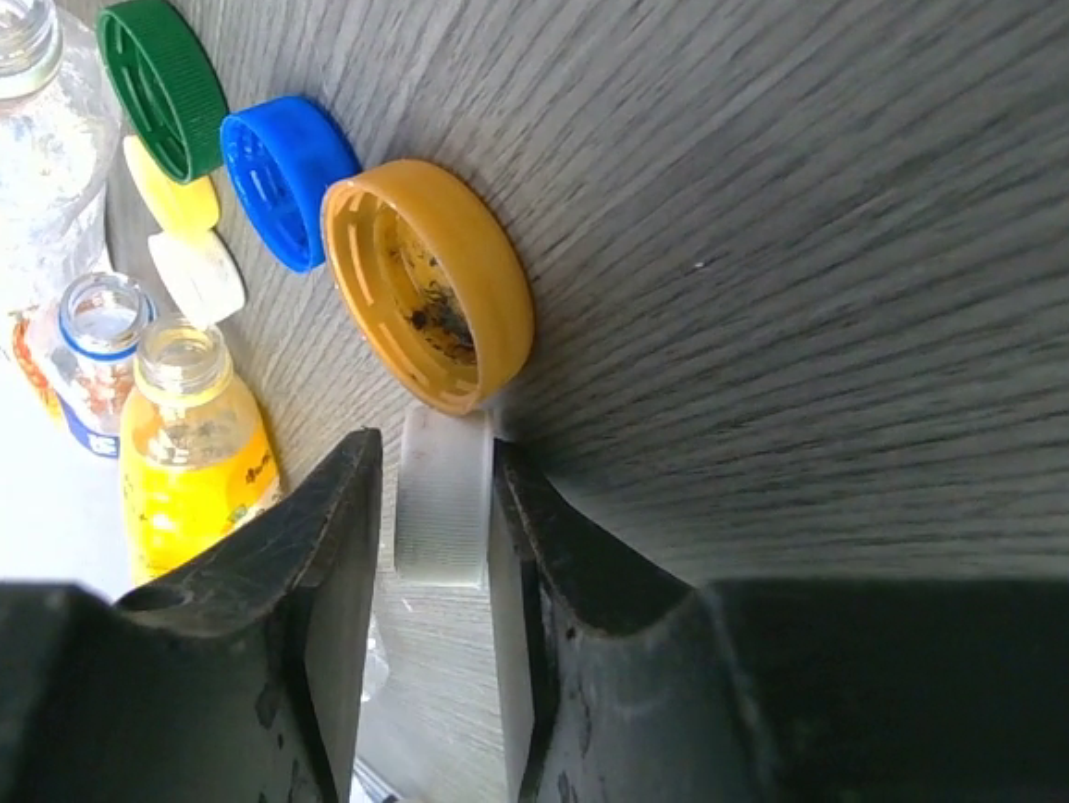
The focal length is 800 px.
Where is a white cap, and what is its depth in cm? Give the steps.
Location: (195, 261)
Edges: (181, 238), (221, 319)
Apparent span = √((221 - 181)² + (319 - 238)²) = 90 px
Real span ≈ 2.6 cm
Depth = focal length · real span / apparent span = 800 · 2.6 / 90 = 23.1 cm
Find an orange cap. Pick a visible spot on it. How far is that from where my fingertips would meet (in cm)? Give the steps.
Where the fingertips would meet: at (429, 452), depth ≈ 14.9 cm
Orange cap: at (478, 317), depth ≈ 11.1 cm
Forward = object depth - fingertip depth = 11.1 - 14.9 = -3.8 cm
Right of the fingertips ≈ 0.7 cm
Down from the fingertips ≈ -2.3 cm
Straight-line distance = √(forward² + right² + down²) = √((-3.8)² + 0.7² + (-2.3)²) = 4.5 cm
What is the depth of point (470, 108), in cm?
10.6
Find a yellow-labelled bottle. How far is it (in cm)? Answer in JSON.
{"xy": [198, 469], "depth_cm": 27.6}
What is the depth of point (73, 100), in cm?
20.2
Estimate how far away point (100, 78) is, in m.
0.21
